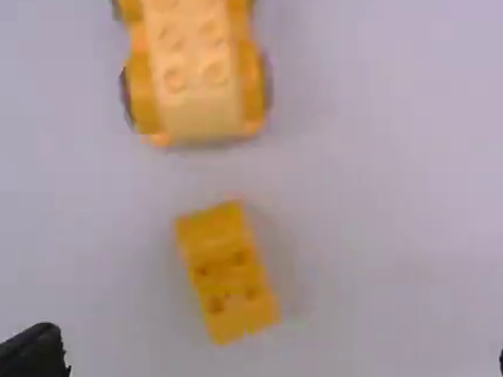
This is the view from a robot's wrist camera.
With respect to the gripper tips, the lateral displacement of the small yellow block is 1.0 inches left.
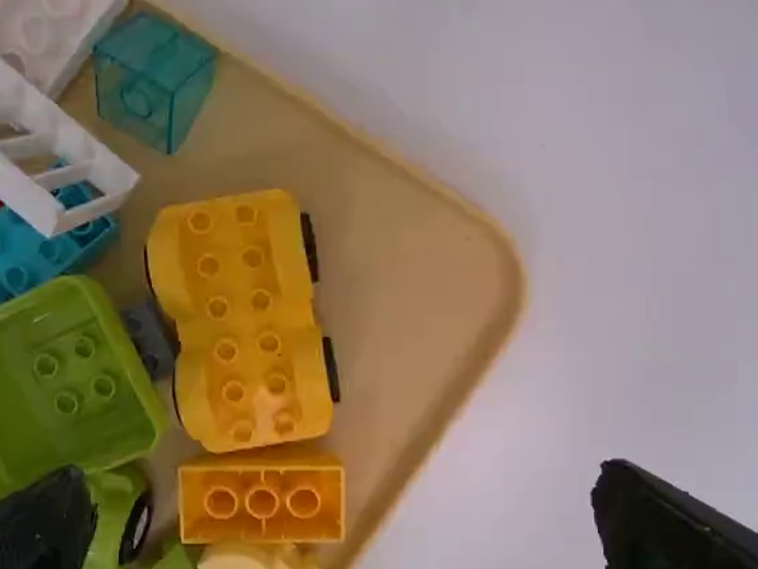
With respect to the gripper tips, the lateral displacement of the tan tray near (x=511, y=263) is 2.8 inches right.
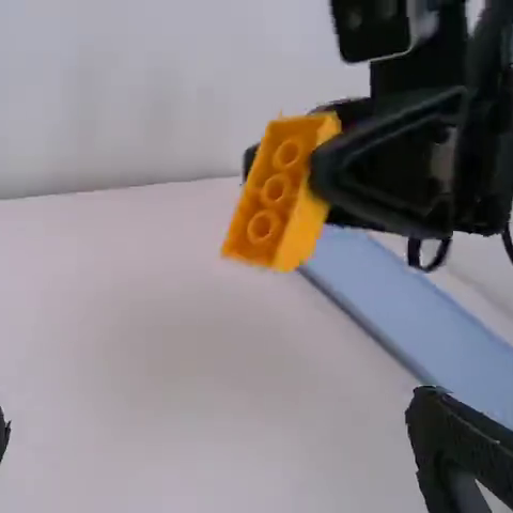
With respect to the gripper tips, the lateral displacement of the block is 1.0 inches right.
